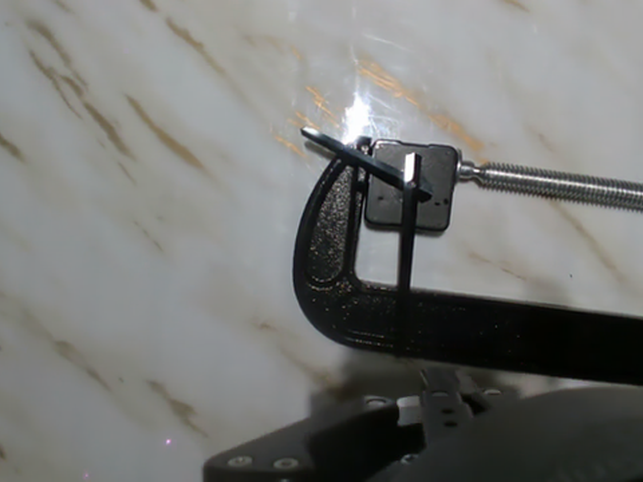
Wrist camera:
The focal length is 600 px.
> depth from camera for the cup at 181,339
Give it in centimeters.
Cup not visible.
> Point to the black C-clamp, then give the depth in centimeters.
508,328, 39.6 centimeters
> Please give distance of the spot at 386,24 from the small black square clock at 410,188. Give it in centimeters.
11.8
